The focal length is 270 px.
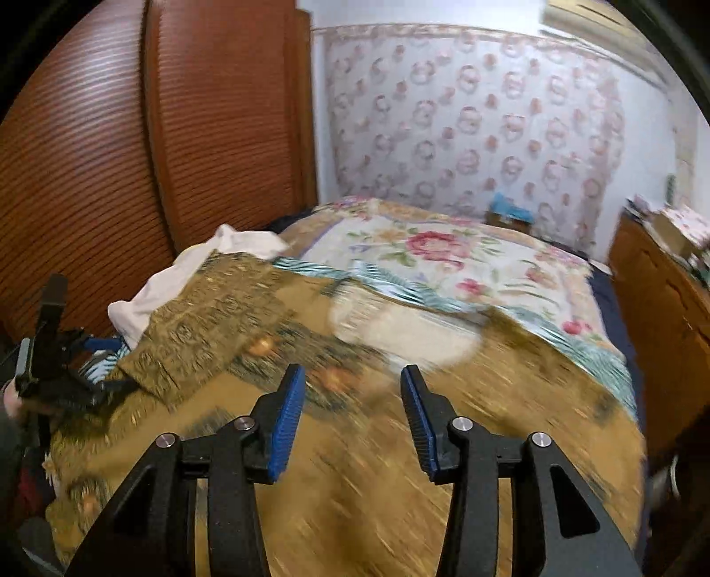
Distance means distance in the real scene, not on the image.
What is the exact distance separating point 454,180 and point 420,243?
1.003 meters

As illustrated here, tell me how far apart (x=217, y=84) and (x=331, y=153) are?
150.3 cm

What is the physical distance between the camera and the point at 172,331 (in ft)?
0.949

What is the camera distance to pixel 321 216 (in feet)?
4.112

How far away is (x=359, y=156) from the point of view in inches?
78.03

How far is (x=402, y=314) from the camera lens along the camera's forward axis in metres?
0.353

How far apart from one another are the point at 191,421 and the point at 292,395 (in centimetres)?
21.2

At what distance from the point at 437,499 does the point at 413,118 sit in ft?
6.866

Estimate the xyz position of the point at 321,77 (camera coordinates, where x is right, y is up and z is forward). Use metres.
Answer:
(-0.259, 1.776, 1.643)

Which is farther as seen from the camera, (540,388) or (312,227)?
(312,227)

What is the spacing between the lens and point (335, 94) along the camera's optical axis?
67.35 inches

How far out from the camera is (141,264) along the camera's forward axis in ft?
2.311

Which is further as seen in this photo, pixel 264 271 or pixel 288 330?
pixel 264 271

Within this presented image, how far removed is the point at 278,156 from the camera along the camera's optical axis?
110.3cm

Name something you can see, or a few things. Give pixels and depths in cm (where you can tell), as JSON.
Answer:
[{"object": "floral blanket", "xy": [443, 258], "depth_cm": 102.8}, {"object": "wooden louvred wardrobe", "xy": [133, 156]}, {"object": "folded sleeve", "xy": [213, 329], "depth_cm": 32.3}, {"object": "wooden dresser", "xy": [660, 311]}]

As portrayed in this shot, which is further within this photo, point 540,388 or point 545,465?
point 540,388

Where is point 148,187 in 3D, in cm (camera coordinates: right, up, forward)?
(-65.4, 36.2, 64.0)

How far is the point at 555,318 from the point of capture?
736mm
